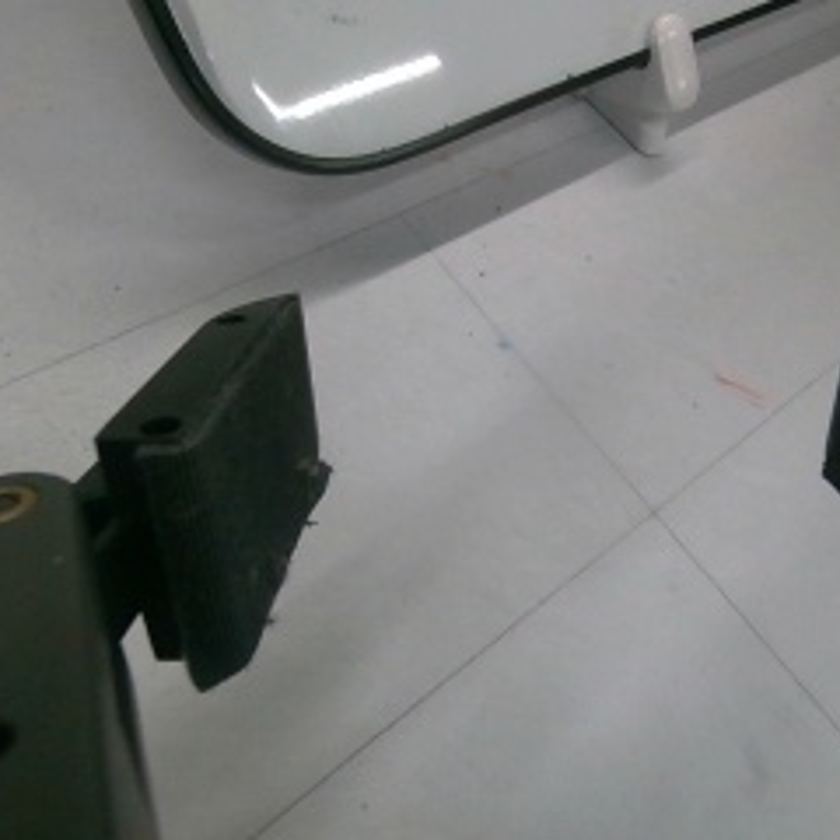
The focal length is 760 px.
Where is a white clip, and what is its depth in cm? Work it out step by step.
Position in the image: (638, 96)
Edge pixels: (619, 128), (693, 49)
Size in pixels = √((693 − 619)² + (128 − 49)²) = 108 px
Real size ≈ 2.8 cm
Distance = focal length × real size ÷ size in pixels = 760 × 2.8 ÷ 108 = 19.7 cm
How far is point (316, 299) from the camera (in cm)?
16.8
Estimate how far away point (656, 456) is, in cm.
16.9
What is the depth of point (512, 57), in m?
0.168
